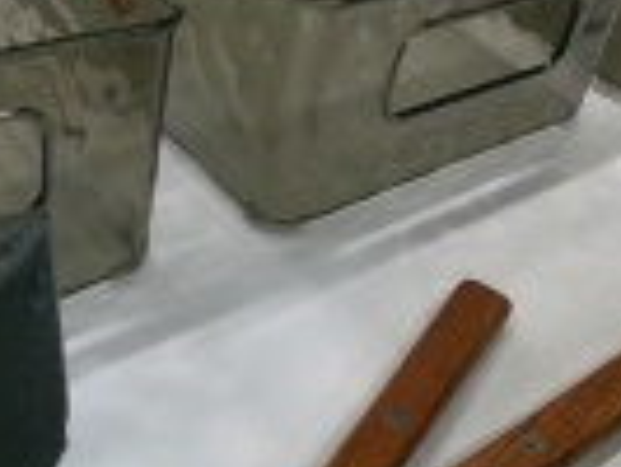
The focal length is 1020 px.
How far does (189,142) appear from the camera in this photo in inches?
12.26

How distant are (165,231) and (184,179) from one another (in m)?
0.024

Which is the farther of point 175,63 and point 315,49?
point 175,63

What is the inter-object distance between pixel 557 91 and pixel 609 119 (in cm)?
4.2

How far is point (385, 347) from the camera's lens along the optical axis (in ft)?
0.877

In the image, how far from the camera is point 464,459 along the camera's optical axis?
22.6cm

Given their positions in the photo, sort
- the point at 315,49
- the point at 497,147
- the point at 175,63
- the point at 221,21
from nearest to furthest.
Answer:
the point at 315,49 → the point at 221,21 → the point at 175,63 → the point at 497,147

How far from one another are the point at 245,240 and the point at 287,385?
54 millimetres

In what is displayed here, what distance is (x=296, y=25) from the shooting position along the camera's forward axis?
25.1 cm

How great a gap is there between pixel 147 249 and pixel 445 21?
4.08 inches

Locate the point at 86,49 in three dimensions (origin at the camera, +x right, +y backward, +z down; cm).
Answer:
(-4.7, -21.4, -3.9)

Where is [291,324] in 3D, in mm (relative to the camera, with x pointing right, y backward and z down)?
(-4, -268, 24)

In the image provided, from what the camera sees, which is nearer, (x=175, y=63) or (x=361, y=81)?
(x=361, y=81)

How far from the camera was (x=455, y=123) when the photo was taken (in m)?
0.319

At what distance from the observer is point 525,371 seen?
268mm

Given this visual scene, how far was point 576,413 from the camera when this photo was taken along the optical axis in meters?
0.245

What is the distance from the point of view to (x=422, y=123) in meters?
0.305

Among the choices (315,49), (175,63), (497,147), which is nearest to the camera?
(315,49)

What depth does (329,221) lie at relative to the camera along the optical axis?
30.3cm

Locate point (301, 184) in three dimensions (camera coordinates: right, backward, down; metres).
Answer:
(-0.002, -0.285, -0.014)

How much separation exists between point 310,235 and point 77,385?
85 millimetres

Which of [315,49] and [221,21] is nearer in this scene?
[315,49]

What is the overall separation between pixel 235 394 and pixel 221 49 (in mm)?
95
